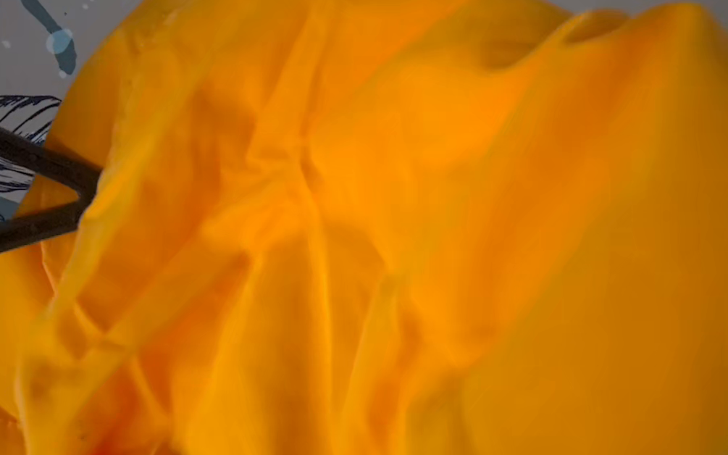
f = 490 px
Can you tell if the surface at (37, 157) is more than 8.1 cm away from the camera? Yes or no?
yes

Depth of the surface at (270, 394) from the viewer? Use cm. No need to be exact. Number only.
15

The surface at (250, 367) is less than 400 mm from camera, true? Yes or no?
yes

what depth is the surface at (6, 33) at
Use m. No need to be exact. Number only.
0.55

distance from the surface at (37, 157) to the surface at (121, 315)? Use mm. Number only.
72

